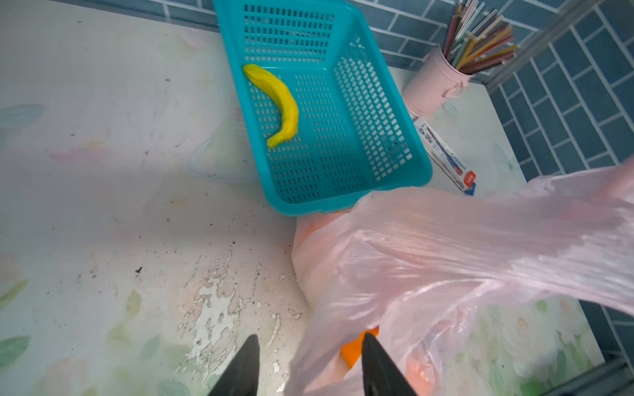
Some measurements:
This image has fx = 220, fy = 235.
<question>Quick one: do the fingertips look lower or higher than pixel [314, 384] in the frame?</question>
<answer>Higher</answer>
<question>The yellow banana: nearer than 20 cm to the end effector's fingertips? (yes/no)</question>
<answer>No</answer>
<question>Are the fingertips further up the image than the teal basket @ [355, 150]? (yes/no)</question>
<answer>No</answer>
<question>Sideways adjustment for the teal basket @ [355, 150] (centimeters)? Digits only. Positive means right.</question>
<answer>9.9</answer>
